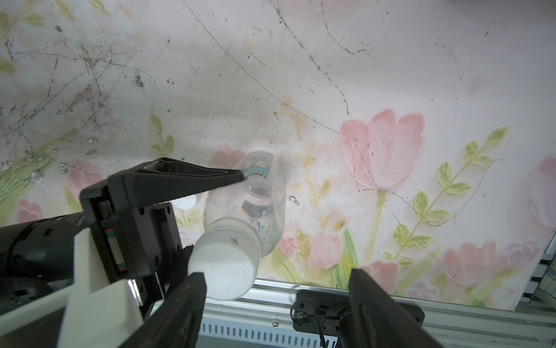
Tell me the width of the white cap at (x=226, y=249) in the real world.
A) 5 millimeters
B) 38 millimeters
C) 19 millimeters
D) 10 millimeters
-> B
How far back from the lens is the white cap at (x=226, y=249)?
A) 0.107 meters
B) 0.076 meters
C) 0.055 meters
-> A
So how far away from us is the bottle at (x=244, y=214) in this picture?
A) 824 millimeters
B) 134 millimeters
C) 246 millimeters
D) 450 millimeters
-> B
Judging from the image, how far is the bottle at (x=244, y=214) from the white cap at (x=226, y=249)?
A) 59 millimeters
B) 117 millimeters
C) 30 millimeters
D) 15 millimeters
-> C
